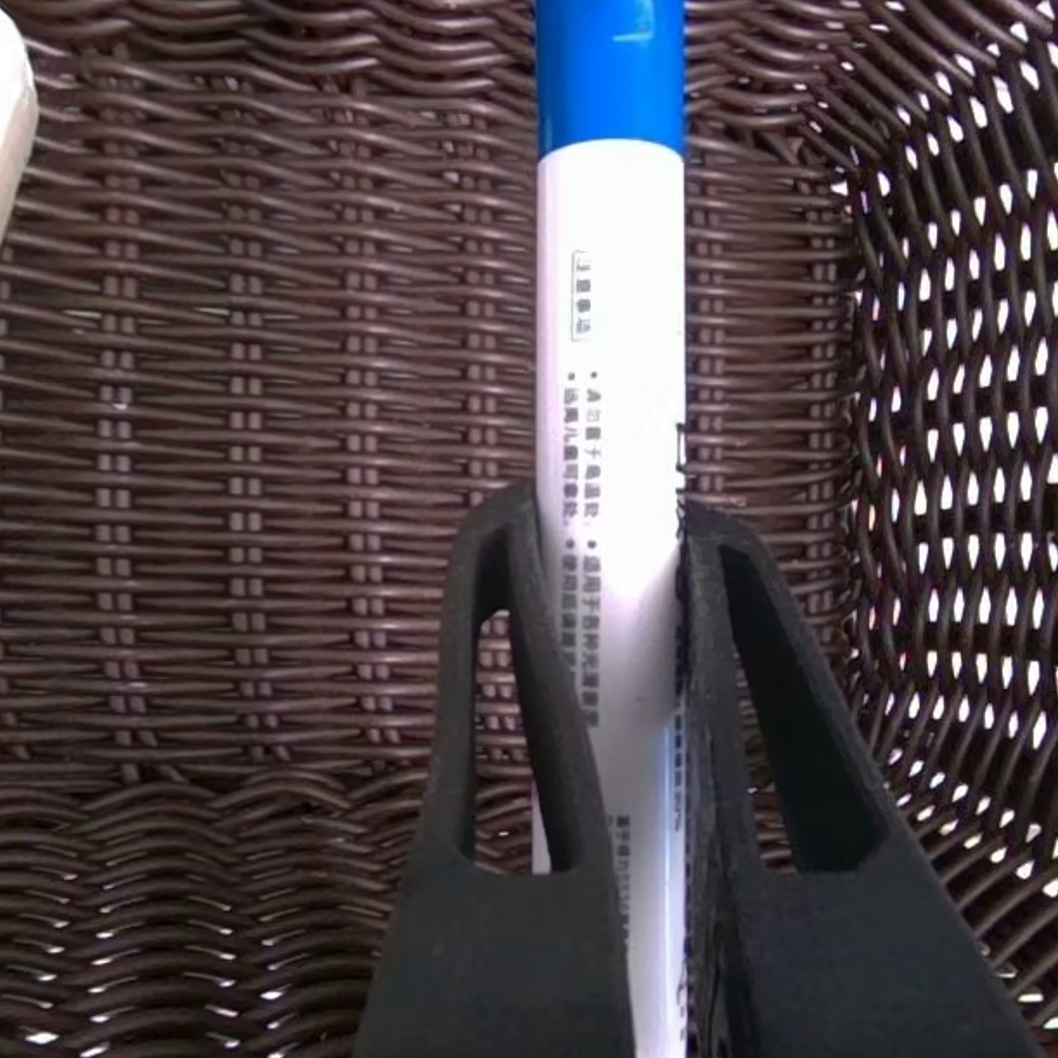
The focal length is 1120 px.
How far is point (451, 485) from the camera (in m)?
0.21
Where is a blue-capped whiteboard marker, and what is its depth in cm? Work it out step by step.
Location: (613, 535)
Endpoints: (539, 504), (679, 503)
Apparent span = √((679 - 539)² + (504 - 503)²) = 140 px
Real span ≈ 1.9 cm
Depth = focal length · real span / apparent span = 1120 · 1.9 / 140 = 15.2 cm
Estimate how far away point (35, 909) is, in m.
0.16
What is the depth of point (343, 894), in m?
0.17
